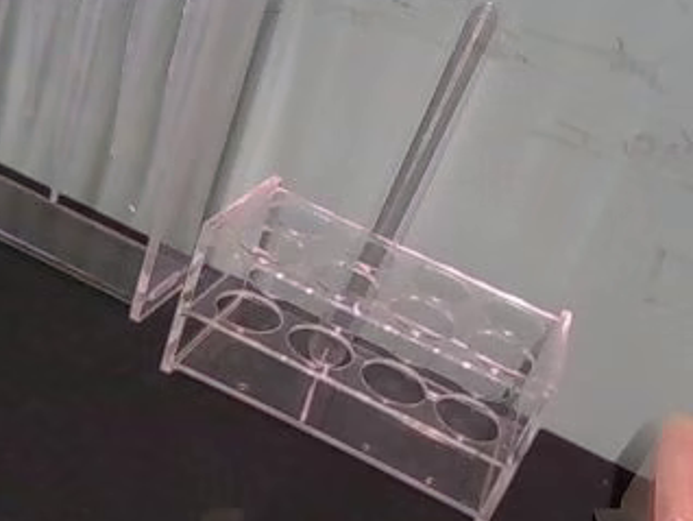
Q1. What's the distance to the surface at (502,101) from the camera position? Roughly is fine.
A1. It's roughly 38 cm from the lens.

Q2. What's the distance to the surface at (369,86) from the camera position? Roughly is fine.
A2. It's roughly 40 cm from the lens.

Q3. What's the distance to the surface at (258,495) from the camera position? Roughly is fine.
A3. It's roughly 33 cm from the lens.

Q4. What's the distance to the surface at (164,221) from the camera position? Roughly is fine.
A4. It's roughly 46 cm from the lens.

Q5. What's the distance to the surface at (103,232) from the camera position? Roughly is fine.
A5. It's roughly 45 cm from the lens.

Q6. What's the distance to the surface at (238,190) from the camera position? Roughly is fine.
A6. It's roughly 45 cm from the lens.

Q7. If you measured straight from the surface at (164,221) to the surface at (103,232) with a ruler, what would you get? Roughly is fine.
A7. They're about 3 cm apart.

